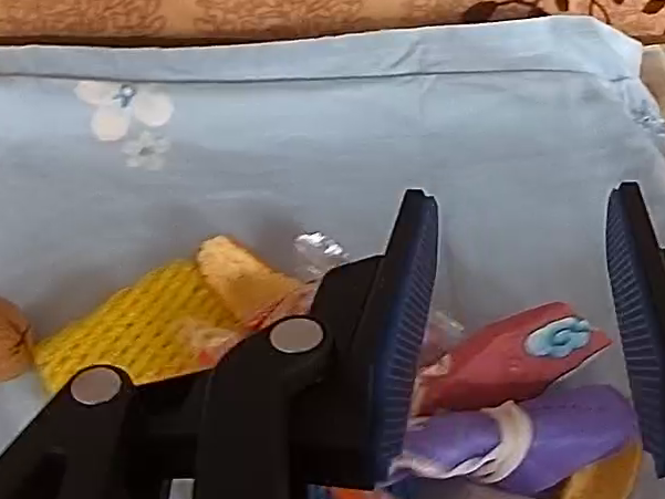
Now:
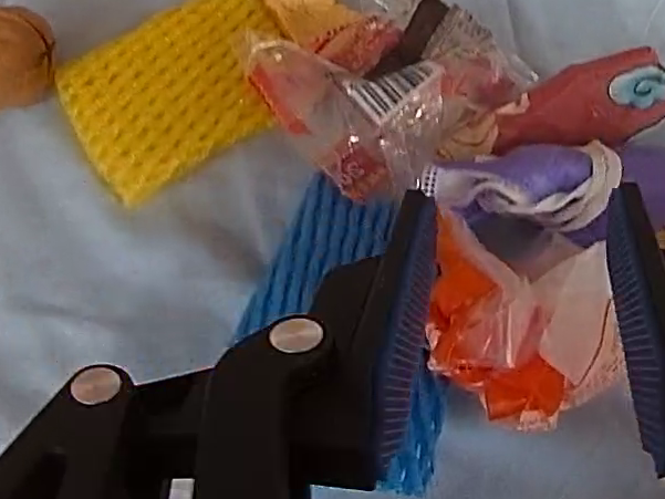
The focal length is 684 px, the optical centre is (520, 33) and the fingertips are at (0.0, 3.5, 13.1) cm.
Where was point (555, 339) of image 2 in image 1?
out of view
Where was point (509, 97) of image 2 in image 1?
[434, 357]
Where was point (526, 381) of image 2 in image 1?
out of view
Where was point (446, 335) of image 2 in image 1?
out of view
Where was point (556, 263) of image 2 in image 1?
out of view
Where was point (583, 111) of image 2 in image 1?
[502, 367]
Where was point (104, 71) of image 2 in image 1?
[74, 351]
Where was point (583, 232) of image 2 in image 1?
[503, 483]
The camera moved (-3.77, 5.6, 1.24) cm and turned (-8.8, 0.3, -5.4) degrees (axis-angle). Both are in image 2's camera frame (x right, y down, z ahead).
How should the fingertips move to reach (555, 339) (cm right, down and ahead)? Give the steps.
Match in image 1: out of view, so can't triangulate
Estimated depth ≈ 15.3 cm
Right of the camera ≈ 0.9 cm
Down from the camera ≈ 7.4 cm
Offset = (right, down, depth) − fingertips = (0.9, 7.4, 15.3) − (0.0, 3.5, 13.1) = (0.9, 3.9, 2.2) cm
Would closing now pinch that exact spot? no
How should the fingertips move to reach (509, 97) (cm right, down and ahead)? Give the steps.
Match in image 1: (434, 357)
Lens distortion: too large to triangulate
Estimated depth ≈ 21.4 cm
Right of the camera = (x − centre x) × depth ÷ focal length = (509 − 520) × 21.4 ÷ 684 = -0.3 cm
Down from the camera = (y − centre y) × depth ÷ focal length = (97 − 33) × 21.4 ÷ 684 = 2.0 cm
Offset = (right, down, depth) − fingertips = (-0.3, 2.0, 21.4) − (0.0, 3.5, 13.1) = (-0.3, -1.5, 8.3) cm
Would closing now pinch that exact spot? no
